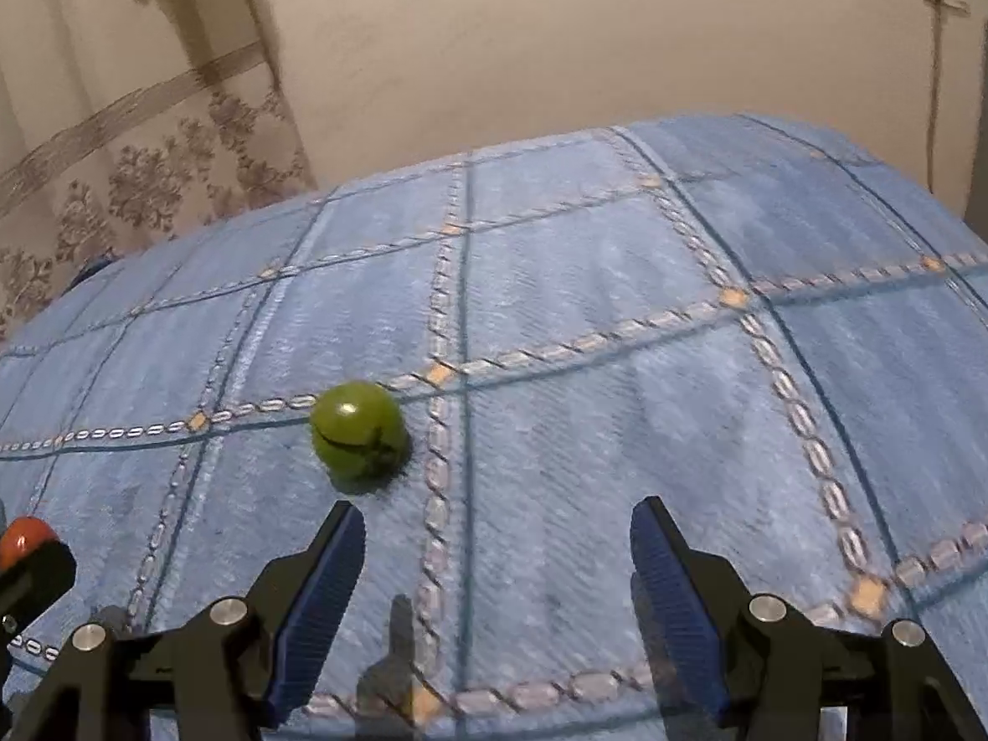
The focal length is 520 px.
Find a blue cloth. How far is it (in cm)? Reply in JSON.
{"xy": [880, 393], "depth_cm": 14.7}
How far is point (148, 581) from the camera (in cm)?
15.9
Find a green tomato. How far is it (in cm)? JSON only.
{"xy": [358, 439], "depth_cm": 16.4}
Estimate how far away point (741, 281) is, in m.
0.20
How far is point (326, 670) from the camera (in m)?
0.13
